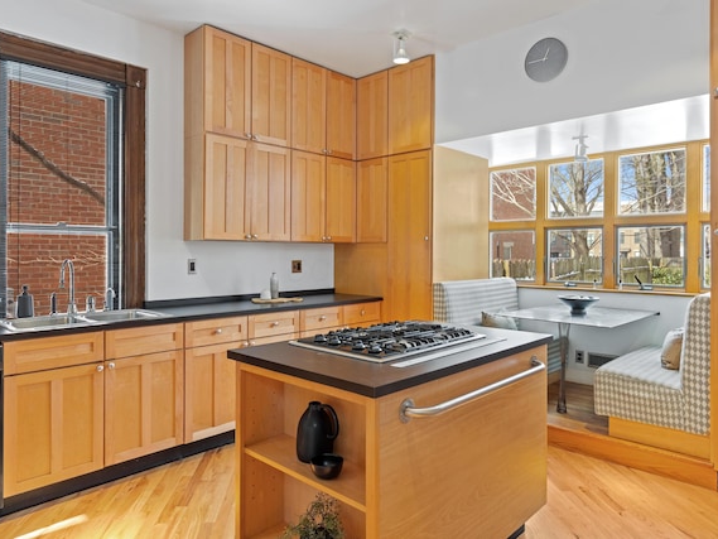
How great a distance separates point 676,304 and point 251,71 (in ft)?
12.1

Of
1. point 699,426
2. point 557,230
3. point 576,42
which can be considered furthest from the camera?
point 557,230

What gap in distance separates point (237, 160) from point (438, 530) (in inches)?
111

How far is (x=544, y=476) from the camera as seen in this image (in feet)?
7.48

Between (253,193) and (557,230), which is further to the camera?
(557,230)

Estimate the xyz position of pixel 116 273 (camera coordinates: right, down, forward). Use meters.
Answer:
(-1.64, 0.03, 3.36)

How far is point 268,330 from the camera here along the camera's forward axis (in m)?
3.43

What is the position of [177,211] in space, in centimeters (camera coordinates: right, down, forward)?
(-130, -42, 357)

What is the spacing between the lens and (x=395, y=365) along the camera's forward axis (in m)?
1.66

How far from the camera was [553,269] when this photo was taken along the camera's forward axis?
4572mm

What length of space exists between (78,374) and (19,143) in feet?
4.77

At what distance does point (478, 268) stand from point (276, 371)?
10.5 ft

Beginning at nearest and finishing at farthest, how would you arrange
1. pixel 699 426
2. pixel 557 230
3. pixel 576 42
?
pixel 699 426 → pixel 576 42 → pixel 557 230

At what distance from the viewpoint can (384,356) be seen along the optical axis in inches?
68.1

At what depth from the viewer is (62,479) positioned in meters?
2.56

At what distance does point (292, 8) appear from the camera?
10.4ft

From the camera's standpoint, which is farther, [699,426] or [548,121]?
[548,121]

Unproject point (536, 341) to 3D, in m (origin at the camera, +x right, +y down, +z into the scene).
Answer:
(0.79, 0.32, 2.18)

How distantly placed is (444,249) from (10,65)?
125 inches

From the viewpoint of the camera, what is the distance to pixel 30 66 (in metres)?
2.99

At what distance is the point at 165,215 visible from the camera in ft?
11.5

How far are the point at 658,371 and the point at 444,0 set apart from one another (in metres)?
2.66
